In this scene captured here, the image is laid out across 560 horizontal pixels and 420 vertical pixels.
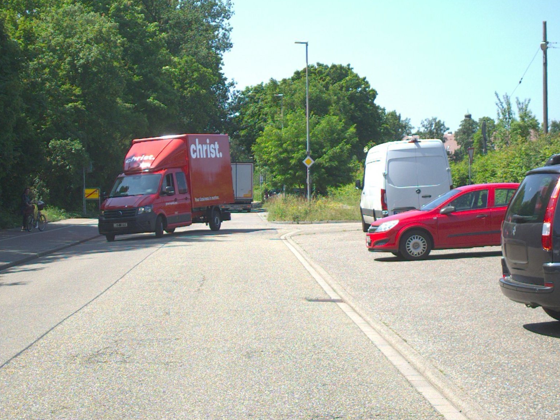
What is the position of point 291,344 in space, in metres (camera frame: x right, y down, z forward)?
(0.12, 1.34, 12.46)

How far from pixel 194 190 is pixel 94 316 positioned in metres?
26.7

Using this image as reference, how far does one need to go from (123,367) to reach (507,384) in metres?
3.30

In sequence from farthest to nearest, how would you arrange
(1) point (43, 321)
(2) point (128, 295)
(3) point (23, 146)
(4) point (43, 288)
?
(3) point (23, 146) > (4) point (43, 288) > (2) point (128, 295) > (1) point (43, 321)

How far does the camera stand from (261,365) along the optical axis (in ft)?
35.4

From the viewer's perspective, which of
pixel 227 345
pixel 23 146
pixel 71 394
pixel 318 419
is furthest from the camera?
pixel 23 146

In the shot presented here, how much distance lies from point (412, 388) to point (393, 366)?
116 cm

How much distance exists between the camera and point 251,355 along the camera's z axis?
459 inches

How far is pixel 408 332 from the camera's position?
13354 millimetres

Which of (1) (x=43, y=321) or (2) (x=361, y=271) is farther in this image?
(2) (x=361, y=271)

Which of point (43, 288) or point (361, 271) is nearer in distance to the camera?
point (43, 288)

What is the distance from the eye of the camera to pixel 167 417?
836cm

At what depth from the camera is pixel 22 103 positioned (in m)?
44.5

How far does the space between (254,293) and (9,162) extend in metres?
30.3

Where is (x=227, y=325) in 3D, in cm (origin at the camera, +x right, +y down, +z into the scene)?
(-60, 130, 1405)

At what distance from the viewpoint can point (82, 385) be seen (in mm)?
9706

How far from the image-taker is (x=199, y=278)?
827 inches

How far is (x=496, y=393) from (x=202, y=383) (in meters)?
2.29

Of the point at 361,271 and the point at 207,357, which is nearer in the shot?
the point at 207,357

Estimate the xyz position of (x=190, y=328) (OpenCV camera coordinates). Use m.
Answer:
(-0.98, 1.30, 13.65)

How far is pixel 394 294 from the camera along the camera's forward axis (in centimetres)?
1797

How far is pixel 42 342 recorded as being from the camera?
12511mm

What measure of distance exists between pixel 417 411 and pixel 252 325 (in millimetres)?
5491
